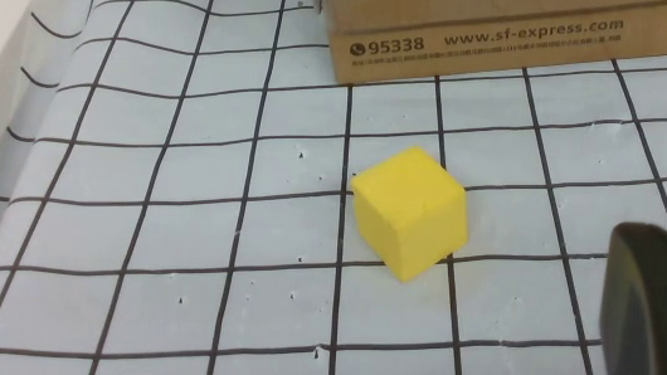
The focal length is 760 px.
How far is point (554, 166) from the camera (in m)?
0.343
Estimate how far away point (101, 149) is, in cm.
37.4
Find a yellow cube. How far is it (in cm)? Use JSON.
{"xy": [408, 209], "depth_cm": 29.5}
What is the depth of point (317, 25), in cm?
44.4
